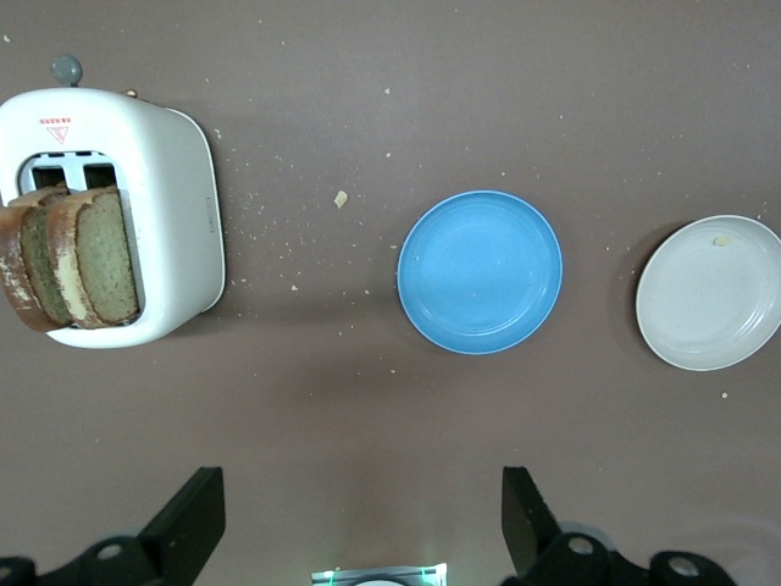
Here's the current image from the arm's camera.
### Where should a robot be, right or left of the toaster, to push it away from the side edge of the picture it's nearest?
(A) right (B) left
(B) left

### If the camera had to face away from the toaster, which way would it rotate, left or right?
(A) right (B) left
(A) right

